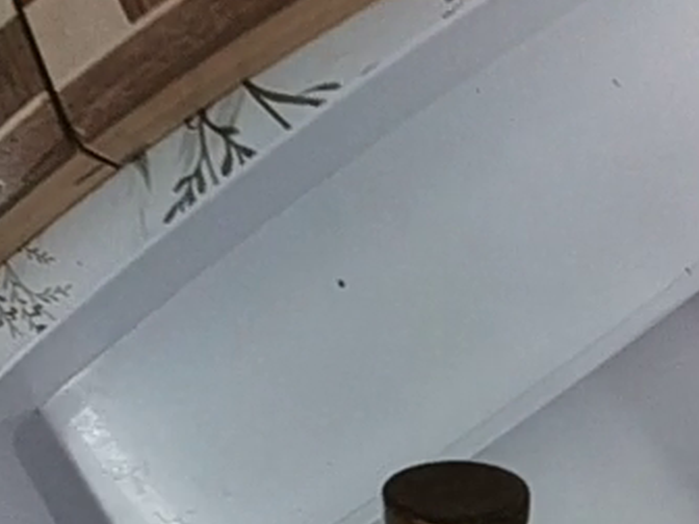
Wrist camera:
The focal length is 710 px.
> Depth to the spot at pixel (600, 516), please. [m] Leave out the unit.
0.16
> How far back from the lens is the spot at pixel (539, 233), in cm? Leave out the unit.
18
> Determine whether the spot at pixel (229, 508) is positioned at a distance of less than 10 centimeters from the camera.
No
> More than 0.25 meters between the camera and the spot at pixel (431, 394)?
No
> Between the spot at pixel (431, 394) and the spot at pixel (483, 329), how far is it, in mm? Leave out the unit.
21
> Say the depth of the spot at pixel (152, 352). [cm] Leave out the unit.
19
